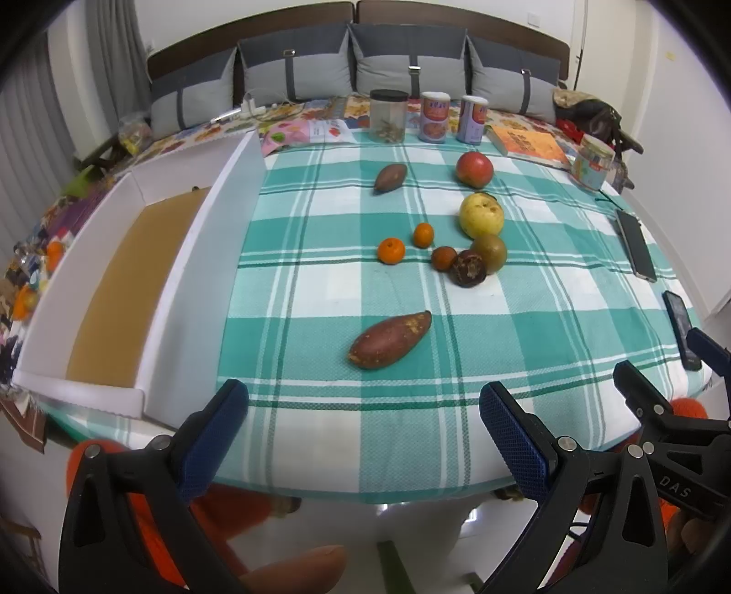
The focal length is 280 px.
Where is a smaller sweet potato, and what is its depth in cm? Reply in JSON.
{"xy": [391, 177], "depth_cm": 41.2}
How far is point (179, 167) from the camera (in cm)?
42.4
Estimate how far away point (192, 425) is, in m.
0.073
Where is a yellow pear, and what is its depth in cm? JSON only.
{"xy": [481, 215], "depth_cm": 32.8}
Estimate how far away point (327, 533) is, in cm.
54.7
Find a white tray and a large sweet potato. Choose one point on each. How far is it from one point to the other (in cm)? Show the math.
White tray: pixel (192, 283), depth ≈ 22.3 cm
Large sweet potato: pixel (389, 339), depth ≈ 24.0 cm
Difference in the image plane ≈ 18.4 cm
Depth difference = 24.0 − 22.3 = 1.7 cm
Distance = √(difference in the image plane² + depth difference²) = √(18.4² + 1.7²) = 18.5 cm
